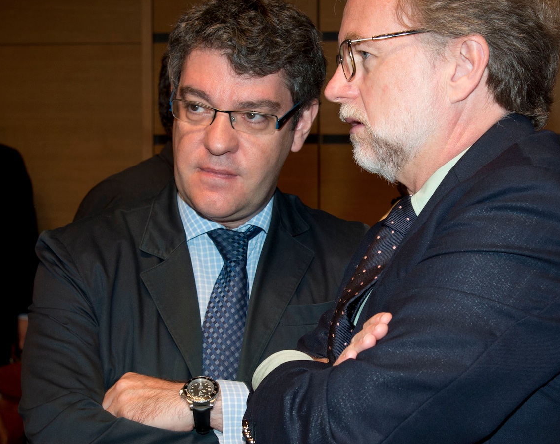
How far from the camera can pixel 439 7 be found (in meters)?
1.21

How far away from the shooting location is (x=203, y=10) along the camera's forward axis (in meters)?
1.62

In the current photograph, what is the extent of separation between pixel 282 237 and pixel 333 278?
0.14 meters

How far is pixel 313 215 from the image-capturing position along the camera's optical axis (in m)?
1.80

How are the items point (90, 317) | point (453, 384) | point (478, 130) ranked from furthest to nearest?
point (90, 317) → point (478, 130) → point (453, 384)

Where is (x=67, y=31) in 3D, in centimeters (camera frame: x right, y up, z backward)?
(-133, 119, -473)

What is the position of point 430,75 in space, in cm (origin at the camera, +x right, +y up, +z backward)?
(23, 23, -122)

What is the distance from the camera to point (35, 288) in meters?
1.54

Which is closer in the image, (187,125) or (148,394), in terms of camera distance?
(148,394)

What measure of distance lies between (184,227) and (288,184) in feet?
9.83

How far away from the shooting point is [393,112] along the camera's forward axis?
4.09 feet

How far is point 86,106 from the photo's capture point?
475 centimetres

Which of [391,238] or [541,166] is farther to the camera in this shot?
[391,238]

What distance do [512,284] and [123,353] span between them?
810 mm

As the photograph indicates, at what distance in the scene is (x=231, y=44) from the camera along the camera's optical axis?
1.58 meters

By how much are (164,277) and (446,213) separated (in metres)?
0.65

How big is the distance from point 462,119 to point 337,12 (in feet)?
11.1

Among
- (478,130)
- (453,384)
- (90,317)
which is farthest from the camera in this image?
(90,317)

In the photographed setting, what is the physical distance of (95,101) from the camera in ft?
15.6

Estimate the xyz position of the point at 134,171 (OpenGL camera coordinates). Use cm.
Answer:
(-44, 15, -229)

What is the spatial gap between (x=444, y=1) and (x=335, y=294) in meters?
0.67

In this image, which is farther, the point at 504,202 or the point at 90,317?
the point at 90,317

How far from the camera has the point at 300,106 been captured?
1712 mm
